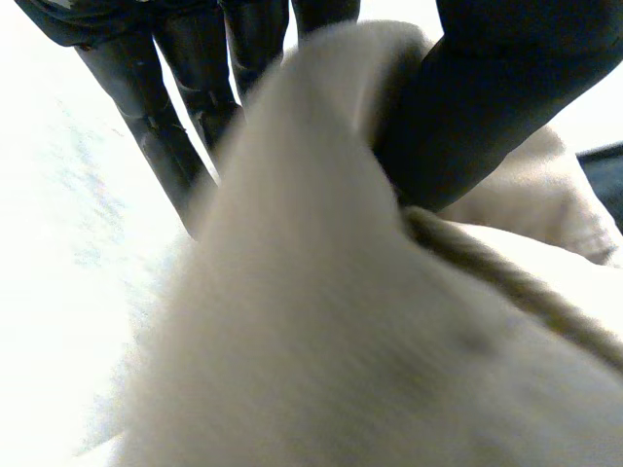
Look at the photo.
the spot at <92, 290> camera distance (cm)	53
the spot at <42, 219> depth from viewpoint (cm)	51
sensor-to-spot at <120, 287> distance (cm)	55
